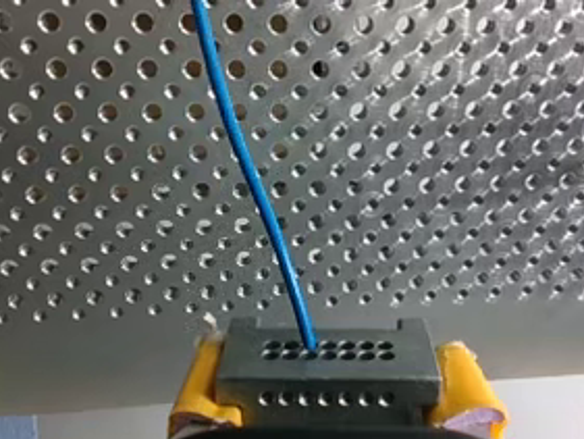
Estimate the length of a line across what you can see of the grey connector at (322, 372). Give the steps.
Actual size ≈ 4.2 cm
Edge pixels: (217, 372), (437, 372)
Size in the image = 437 - 217 = 220 px
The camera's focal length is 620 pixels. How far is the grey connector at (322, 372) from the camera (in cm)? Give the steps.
Depth = focal length × actual size / size in the image = 620 × 4.2 / 220 = 11.8 cm
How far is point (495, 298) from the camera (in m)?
0.38
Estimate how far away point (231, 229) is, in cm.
33.5
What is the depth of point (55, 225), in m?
0.32
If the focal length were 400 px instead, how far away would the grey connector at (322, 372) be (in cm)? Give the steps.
Depth = focal length × actual size / size in the image = 400 × 4.2 / 220 = 7.6 cm
